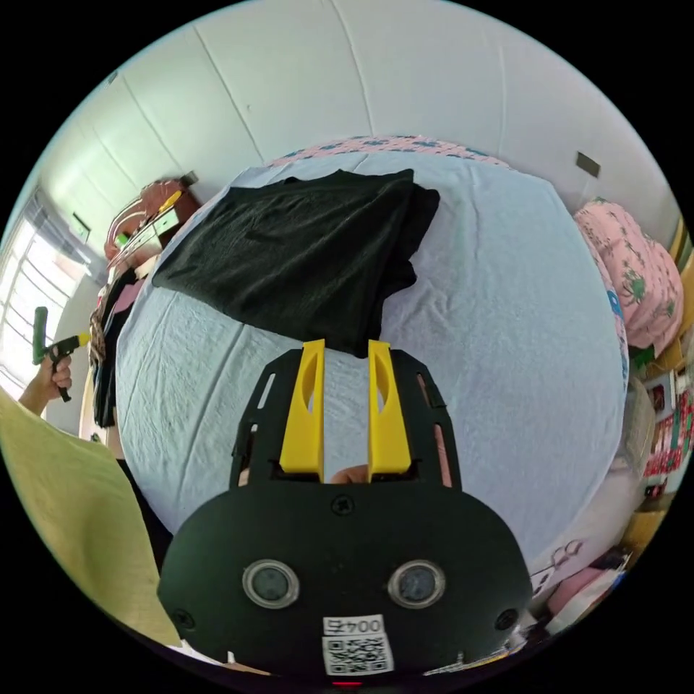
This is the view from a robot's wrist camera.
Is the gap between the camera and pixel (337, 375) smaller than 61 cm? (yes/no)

Yes

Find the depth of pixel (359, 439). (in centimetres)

22.0

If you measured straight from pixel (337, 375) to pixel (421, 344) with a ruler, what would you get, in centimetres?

11.4

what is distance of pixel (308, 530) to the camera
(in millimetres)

39

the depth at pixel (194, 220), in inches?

22.2

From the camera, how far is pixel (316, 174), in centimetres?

49.8

